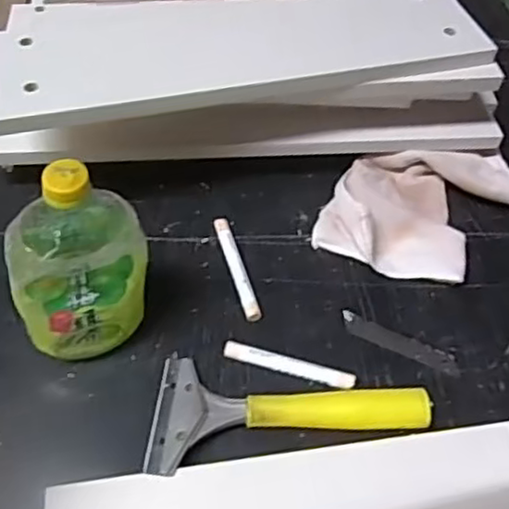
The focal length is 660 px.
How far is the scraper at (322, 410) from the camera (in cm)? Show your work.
Endpoints: (159, 389), (431, 426)
True size ~ 20.8 cm
Size in the image = sqrt((431 - 159)**2 + (426 - 389)**2) = 275 px
Distance from the camera = focal length * true size / size in the image = 660 * 20.8 / 275 = 49.9 cm
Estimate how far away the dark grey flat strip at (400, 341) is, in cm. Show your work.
Endpoints: (343, 319), (459, 369)
True size ~ 10.9 cm
Size in the image = sqrt((459 - 343)**2 + (369 - 319)**2) = 126 px
Distance from the camera = focal length * true size / size in the image = 660 * 10.9 / 126 = 57.1 cm
